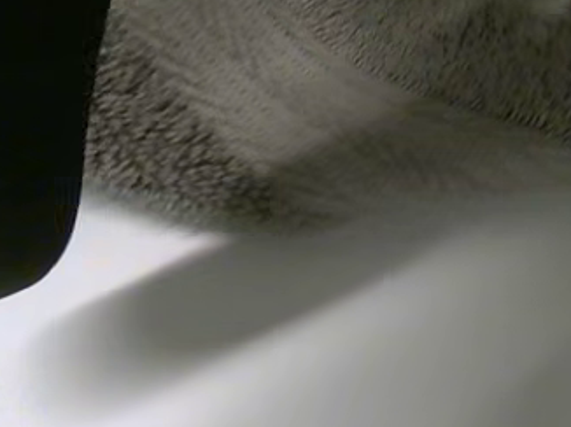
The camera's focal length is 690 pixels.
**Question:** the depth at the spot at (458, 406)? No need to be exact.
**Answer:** 6 inches

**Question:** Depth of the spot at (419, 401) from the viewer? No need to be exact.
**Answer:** 6 inches

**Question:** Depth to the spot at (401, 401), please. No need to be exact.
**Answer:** 6 inches

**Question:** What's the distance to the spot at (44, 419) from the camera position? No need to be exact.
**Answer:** 7 inches

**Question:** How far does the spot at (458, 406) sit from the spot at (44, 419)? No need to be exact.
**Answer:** 4 inches

